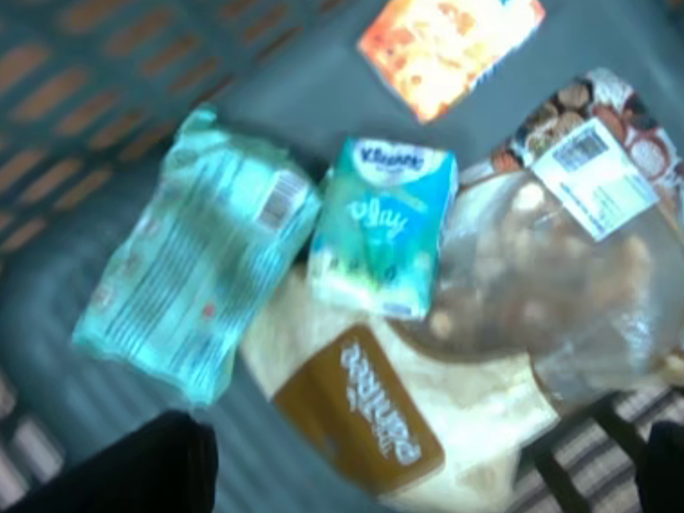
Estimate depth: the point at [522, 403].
8.9 in.

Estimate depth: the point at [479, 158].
11.3 in.

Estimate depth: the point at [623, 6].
10.7 in.

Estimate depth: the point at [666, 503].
3.2 in.

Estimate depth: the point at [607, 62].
11.0 in.

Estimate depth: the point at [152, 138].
10.8 in.

